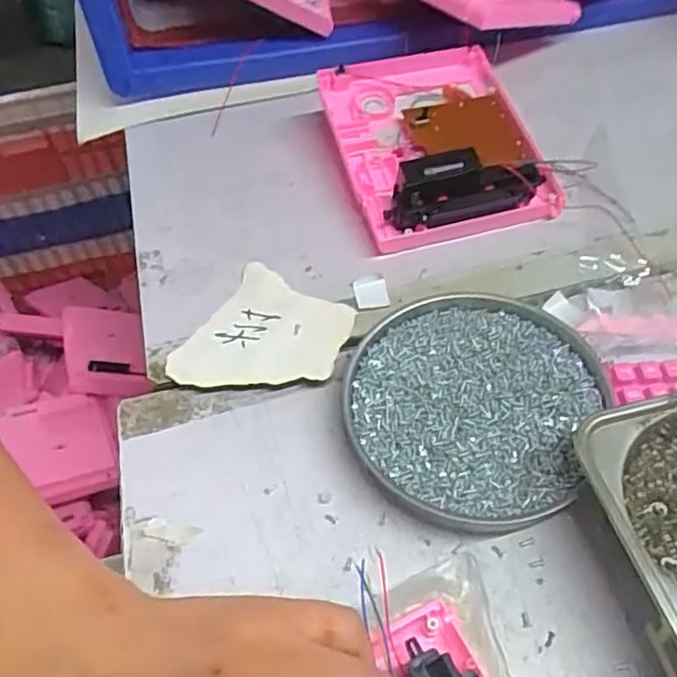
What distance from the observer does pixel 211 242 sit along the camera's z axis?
1.473 ft

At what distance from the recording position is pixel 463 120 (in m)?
0.474

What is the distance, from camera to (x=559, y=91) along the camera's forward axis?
0.536 metres

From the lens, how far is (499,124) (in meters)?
0.470

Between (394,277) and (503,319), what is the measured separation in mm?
77

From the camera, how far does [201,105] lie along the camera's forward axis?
544 mm

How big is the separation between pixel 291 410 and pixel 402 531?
92 millimetres

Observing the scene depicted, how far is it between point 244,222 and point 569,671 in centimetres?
33.2

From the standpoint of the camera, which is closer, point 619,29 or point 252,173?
point 252,173

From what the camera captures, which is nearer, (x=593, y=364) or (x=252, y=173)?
(x=593, y=364)

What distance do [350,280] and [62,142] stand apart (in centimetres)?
85.3

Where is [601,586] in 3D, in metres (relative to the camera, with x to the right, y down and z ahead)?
(0.121, 0.114, 0.300)

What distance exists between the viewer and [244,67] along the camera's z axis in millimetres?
554

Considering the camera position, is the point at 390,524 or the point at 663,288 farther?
the point at 663,288

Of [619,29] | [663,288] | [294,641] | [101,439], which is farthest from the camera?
[101,439]

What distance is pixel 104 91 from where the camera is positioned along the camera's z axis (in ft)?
1.785

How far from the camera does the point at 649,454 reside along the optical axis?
29.6 cm

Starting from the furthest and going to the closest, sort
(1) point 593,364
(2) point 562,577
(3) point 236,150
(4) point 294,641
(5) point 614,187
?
1. (3) point 236,150
2. (5) point 614,187
3. (1) point 593,364
4. (2) point 562,577
5. (4) point 294,641

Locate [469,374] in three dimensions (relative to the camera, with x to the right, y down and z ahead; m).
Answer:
(0.073, 0.020, 0.365)

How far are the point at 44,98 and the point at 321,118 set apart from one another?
0.694m

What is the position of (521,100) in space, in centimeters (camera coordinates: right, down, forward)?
(14.7, -19.1, 52.4)

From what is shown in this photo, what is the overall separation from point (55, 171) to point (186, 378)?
0.897m

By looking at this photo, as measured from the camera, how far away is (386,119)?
0.483 meters
